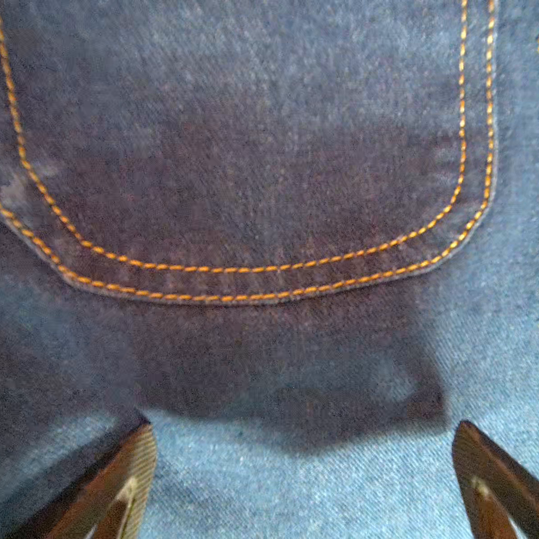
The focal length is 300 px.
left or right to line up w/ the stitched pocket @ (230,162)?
In this image, the stitched pocket @ (230,162) sits on the gripper's left.
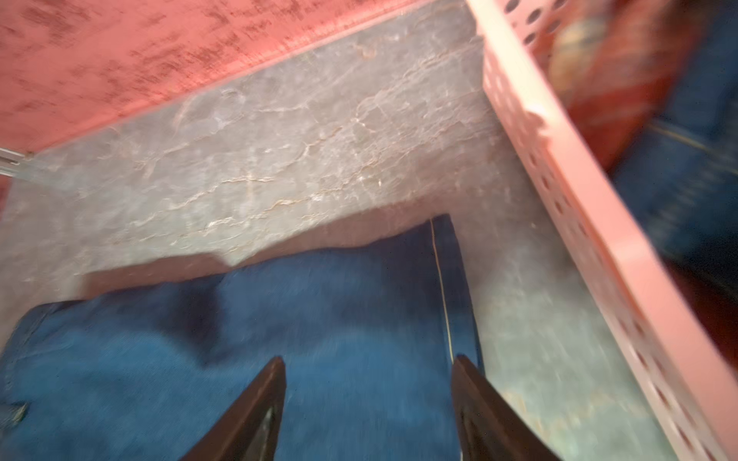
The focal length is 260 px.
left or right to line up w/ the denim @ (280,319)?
In this image, the denim @ (280,319) sits on the gripper's left.
